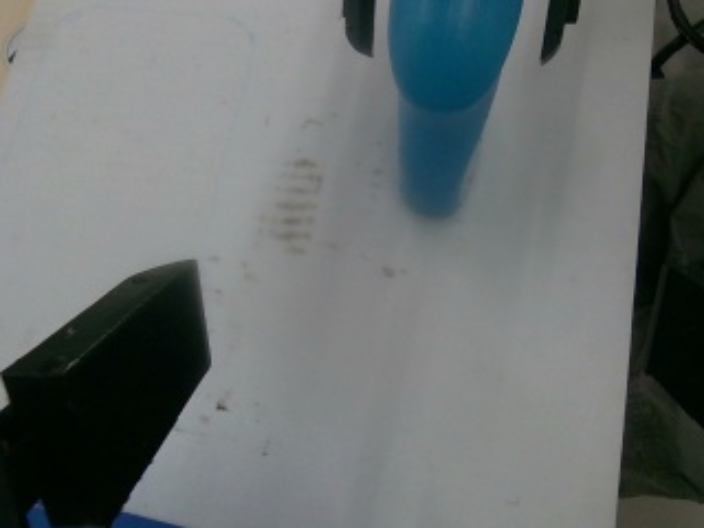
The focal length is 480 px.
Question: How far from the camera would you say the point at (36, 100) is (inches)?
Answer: 16 in

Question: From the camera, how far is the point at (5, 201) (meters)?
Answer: 0.38 m

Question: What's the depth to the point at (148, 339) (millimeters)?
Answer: 77 mm

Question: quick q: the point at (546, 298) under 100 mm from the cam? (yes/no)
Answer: no

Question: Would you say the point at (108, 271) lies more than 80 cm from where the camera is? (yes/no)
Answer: no

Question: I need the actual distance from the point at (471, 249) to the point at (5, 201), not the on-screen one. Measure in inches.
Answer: 14 in

